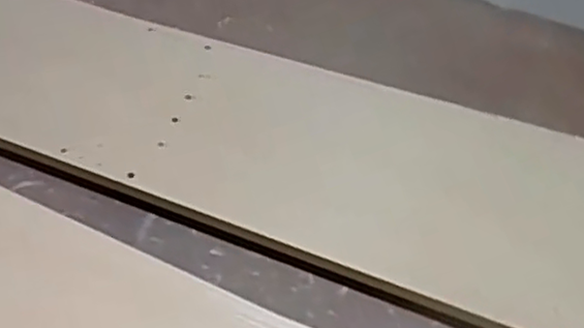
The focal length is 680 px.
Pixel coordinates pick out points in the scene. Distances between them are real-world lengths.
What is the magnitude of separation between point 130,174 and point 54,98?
108 millimetres

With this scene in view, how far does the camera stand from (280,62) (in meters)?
0.714

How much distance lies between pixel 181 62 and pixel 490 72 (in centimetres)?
34.4

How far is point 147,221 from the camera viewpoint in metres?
0.592

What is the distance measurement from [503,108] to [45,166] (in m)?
0.471

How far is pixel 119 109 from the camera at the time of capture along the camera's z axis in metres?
0.611

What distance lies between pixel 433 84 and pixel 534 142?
0.129 m

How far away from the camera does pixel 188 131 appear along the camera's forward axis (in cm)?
61.9

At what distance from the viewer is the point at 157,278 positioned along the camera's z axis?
443 mm

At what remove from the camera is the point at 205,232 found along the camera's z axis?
58.5cm

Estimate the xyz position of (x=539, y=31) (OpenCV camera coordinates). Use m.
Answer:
(0.290, -0.160, 0.836)

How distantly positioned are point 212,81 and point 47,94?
0.159 metres

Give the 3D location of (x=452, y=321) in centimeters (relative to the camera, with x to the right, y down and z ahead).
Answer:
(12.2, 12.1, 57.3)

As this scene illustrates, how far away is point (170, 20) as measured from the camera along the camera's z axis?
2.517 feet

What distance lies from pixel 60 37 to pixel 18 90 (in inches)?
3.46

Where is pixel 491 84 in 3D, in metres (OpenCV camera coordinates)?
(0.213, -0.089, 0.764)

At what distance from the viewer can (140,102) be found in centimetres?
62.3

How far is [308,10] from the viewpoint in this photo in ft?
2.607
